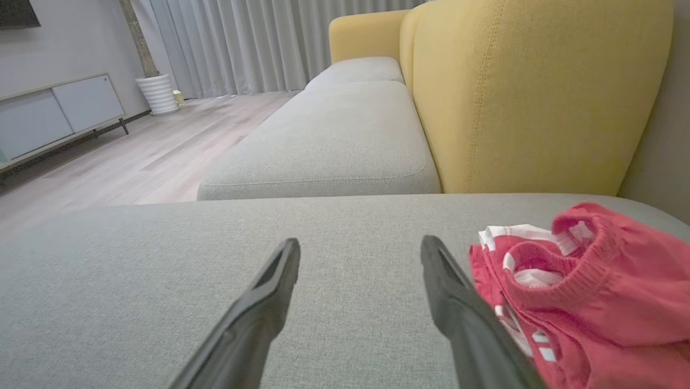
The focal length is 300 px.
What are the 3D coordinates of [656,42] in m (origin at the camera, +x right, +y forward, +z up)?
(0.454, 0.417, 0.223)

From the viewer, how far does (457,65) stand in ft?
1.834

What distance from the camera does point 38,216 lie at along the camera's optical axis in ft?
4.720

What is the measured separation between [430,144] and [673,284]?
71.1 centimetres

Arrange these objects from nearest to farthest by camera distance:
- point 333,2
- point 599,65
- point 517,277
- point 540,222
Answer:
point 517,277 → point 540,222 → point 599,65 → point 333,2

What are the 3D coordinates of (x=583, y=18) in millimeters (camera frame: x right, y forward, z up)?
(335, 418, 248)

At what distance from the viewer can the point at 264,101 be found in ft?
11.044

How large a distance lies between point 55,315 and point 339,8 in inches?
148.11

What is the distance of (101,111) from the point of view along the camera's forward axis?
2428mm

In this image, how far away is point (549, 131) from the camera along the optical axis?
19.14 inches

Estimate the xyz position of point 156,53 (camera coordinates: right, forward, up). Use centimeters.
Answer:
(-210.1, 350.6, 156.2)

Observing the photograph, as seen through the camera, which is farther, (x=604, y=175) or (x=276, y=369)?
(x=604, y=175)

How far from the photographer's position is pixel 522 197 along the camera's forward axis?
447 millimetres

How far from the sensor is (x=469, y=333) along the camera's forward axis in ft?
0.222

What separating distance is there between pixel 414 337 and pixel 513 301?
0.084m

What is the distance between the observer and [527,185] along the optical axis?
534 mm

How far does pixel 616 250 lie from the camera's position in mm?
171

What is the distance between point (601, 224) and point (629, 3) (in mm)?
434

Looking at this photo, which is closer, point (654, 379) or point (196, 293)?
point (654, 379)

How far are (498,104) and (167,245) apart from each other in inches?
21.14

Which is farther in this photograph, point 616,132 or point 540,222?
point 616,132

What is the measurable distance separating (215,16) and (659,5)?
13.319 feet

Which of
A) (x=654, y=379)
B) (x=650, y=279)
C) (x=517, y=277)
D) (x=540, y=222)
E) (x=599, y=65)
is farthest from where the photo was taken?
(x=599, y=65)
